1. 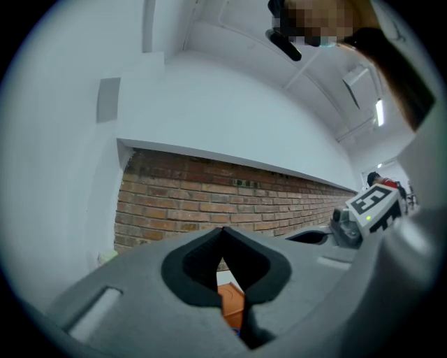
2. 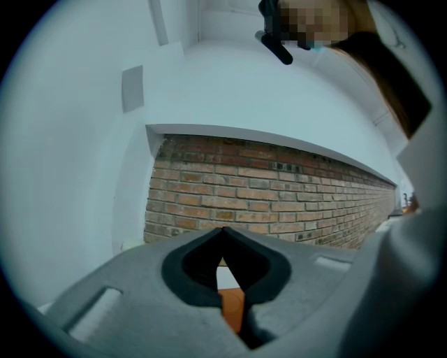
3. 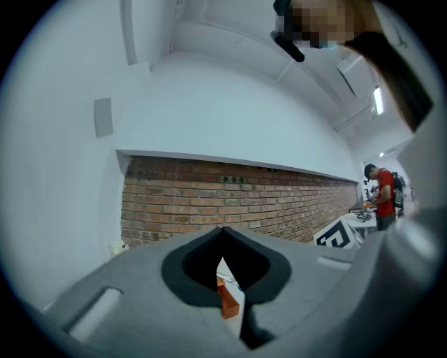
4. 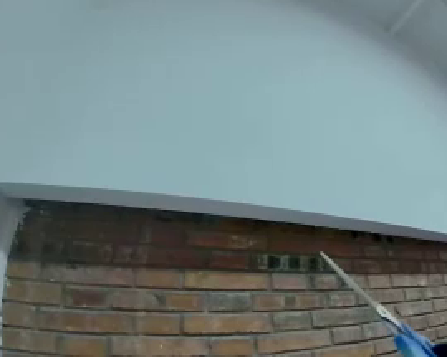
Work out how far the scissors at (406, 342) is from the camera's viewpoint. 9.6 centimeters
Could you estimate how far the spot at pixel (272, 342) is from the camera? 56.2 centimeters
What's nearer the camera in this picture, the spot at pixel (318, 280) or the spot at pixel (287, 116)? the spot at pixel (318, 280)
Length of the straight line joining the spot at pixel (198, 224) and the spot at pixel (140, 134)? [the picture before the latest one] 68.7 centimeters
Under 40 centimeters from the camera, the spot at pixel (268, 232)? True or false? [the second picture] false
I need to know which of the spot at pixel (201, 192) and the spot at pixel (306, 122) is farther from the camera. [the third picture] the spot at pixel (306, 122)
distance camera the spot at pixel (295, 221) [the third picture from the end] 50.8 centimeters
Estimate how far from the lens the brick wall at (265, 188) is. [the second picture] 54.6 centimeters
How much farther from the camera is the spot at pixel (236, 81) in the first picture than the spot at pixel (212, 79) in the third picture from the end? 38.7 centimeters
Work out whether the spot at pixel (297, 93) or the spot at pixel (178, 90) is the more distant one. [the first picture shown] the spot at pixel (297, 93)
